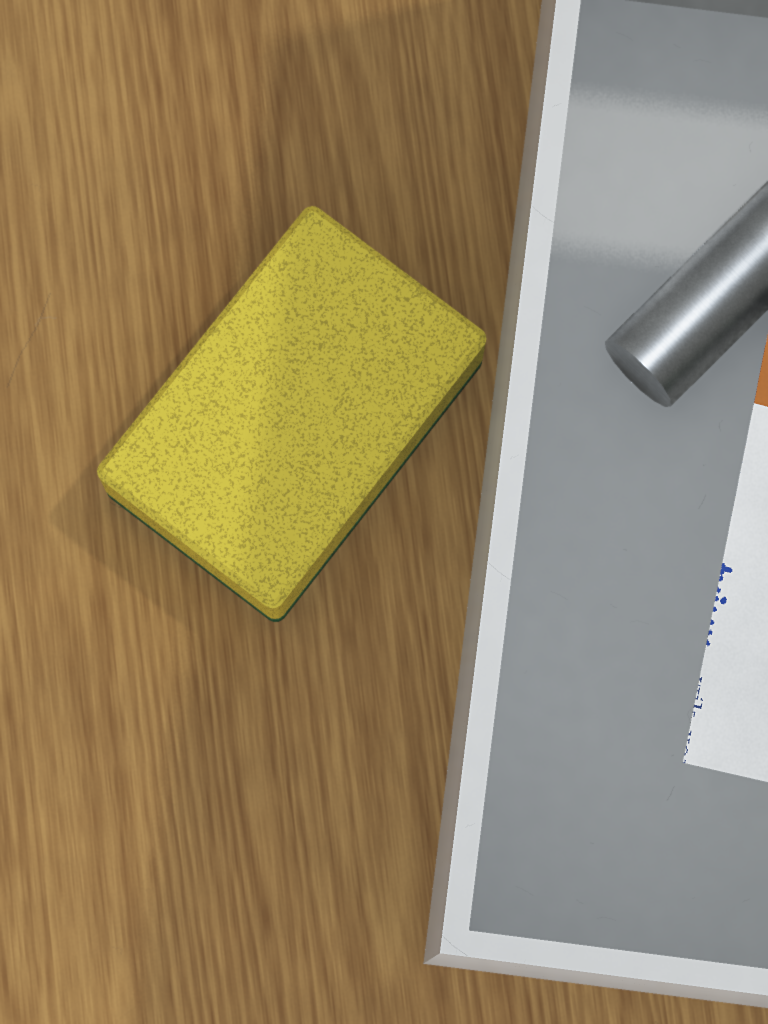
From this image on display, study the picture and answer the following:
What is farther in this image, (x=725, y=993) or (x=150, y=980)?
(x=150, y=980)

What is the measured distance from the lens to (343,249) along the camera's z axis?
79.7 cm

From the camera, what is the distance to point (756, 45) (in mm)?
840

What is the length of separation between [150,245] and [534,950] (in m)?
0.290

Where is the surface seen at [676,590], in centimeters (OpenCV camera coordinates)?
(8.5, 2.3, 81.0)

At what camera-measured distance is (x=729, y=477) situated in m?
0.816

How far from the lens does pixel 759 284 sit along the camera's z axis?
0.802 m

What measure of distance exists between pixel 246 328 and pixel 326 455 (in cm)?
4.4

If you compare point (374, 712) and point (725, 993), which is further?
point (374, 712)

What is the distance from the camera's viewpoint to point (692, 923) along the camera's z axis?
0.794 metres

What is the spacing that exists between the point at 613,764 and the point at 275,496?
12.5 cm

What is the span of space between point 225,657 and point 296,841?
5.7cm

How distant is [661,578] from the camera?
2.660 ft

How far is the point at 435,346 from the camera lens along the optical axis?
79.3cm

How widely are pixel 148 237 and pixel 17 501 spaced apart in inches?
3.49

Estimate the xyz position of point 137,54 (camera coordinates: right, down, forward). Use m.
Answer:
(-0.075, -0.139, 0.841)

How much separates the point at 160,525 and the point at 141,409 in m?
0.051

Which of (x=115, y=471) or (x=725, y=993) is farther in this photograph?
(x=115, y=471)

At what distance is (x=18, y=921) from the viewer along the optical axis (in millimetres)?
795

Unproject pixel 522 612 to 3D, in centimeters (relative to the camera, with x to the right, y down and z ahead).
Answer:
(4.0, 2.9, 80.9)

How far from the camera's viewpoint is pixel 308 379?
2.594 ft
